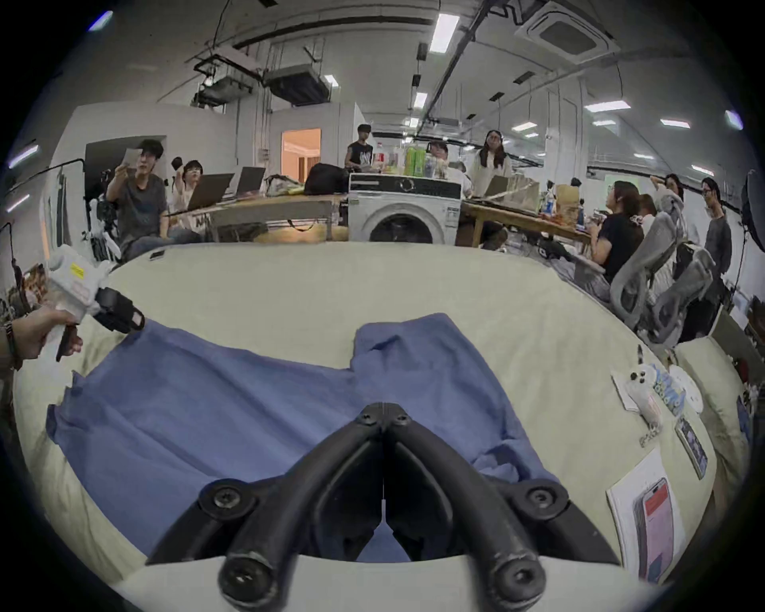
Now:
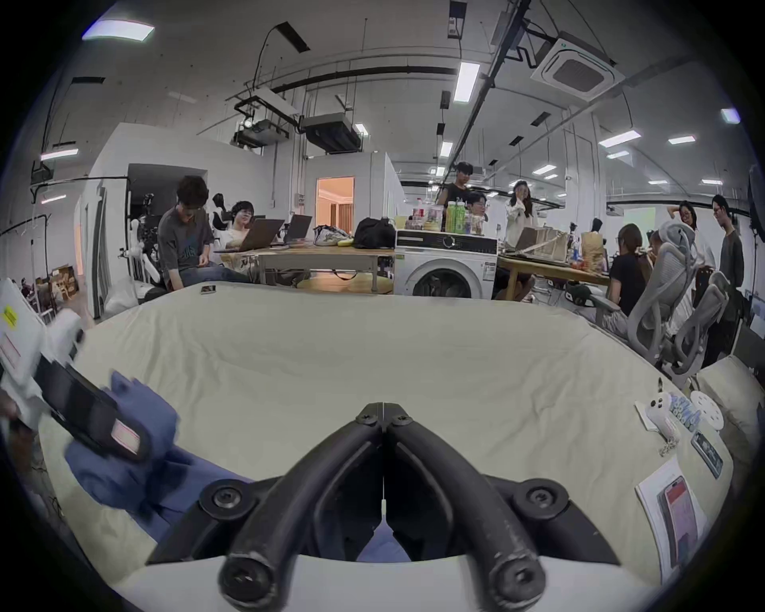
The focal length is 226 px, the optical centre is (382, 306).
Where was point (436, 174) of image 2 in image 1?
[409, 125]
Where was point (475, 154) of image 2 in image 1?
[452, 107]
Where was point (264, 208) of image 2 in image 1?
[227, 167]
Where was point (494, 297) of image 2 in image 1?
[457, 243]
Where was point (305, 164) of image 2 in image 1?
[269, 118]
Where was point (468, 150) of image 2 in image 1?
[444, 102]
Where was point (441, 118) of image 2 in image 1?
[417, 70]
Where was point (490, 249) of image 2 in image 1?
[454, 194]
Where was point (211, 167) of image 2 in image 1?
[171, 132]
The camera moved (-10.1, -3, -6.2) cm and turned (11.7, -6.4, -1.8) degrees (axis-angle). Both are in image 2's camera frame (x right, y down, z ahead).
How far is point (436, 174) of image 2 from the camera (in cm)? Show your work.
Same point in image 1: (409, 125)
Lens distortion: too large to triangulate
Depth by eye: about 703.7 cm
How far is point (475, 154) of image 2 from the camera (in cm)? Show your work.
Same point in image 1: (452, 107)
Lens distortion: too large to triangulate
Depth by eye: about 657.6 cm
